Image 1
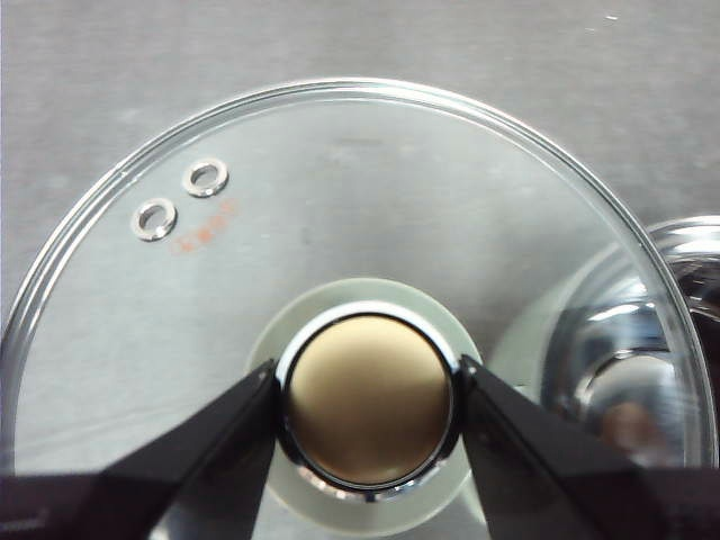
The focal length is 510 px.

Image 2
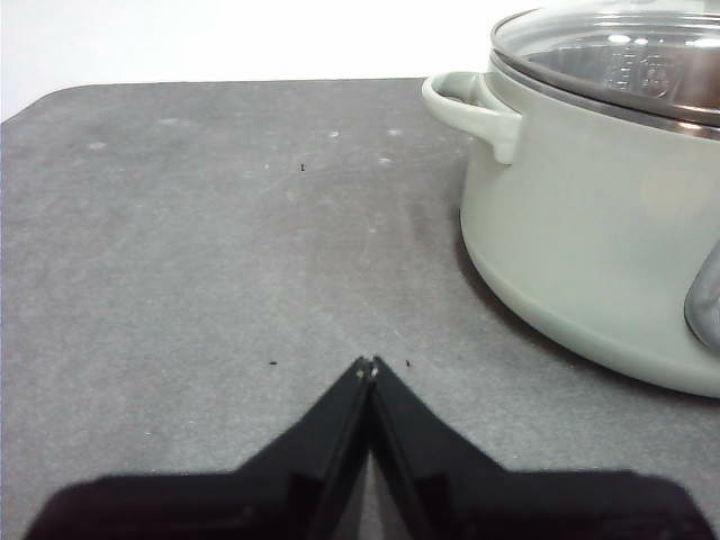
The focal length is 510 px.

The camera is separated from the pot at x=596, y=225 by 8 in.
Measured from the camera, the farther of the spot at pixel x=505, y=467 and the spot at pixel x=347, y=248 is the spot at pixel x=347, y=248.
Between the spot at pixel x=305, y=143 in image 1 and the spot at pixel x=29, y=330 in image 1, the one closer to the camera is the spot at pixel x=29, y=330 in image 1.
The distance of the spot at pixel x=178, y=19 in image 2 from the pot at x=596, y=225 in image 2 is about 25 in.
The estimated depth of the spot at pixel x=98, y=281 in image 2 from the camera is 13 in.
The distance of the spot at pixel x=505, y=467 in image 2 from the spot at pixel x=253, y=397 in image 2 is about 5 in.
